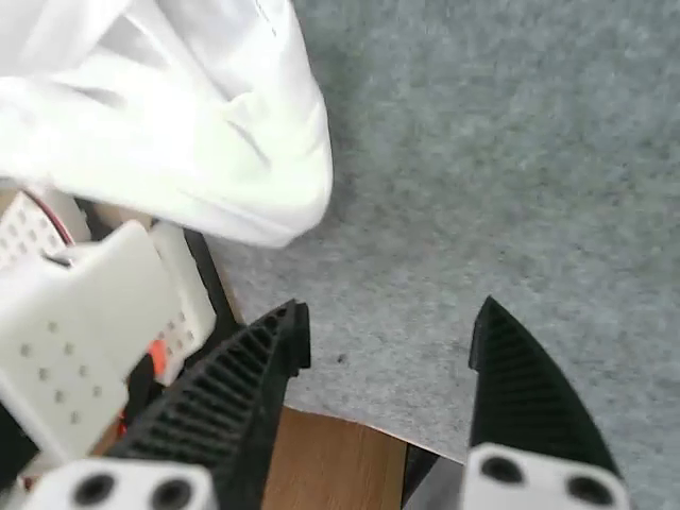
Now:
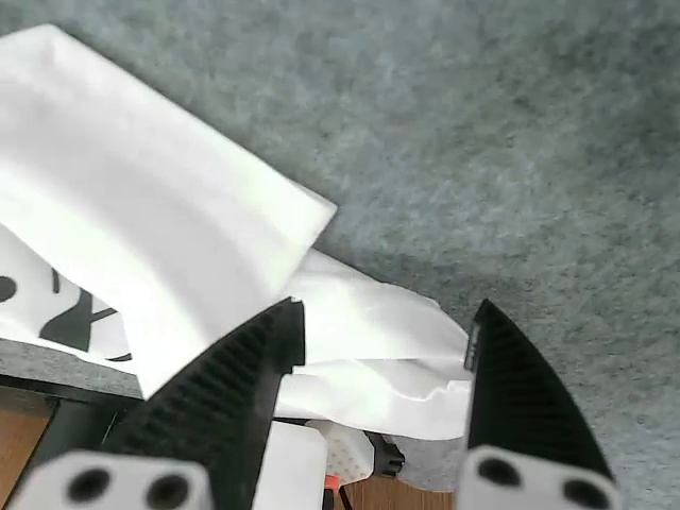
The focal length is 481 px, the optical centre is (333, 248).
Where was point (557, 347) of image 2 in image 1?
[387, 101]
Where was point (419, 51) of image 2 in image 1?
out of view
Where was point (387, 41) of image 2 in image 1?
out of view
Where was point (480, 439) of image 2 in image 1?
on the gripper
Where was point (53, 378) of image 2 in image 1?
out of view
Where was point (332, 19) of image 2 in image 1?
out of view
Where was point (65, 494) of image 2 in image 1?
on the gripper
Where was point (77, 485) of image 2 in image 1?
on the gripper
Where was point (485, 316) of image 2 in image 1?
on the gripper
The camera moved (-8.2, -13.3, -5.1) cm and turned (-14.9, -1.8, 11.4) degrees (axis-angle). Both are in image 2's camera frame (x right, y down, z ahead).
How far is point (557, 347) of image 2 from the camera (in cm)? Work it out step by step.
In image 1: (387, 101)
Lens distortion: small
With the camera's turn undone = (387, 101) rotated by (14.9, 1.8, -11.4) degrees = (363, -62)
Shift in y = -62 - 347 = -409 px
Pixels from centre = -62 - 248 = -310 px
Depth = (focal length * move down - pixels from centre * move ahead) / shift = (481 * (-13.3) - (-310) * (-5.1)) / (-409) = (-6397.3 - 1581) / (-409) = -7978.3 / (-409) = 19.5 cm
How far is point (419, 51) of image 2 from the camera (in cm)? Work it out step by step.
In image 1: out of view, so can't triangulate
Estimated depth: about 11.7 cm
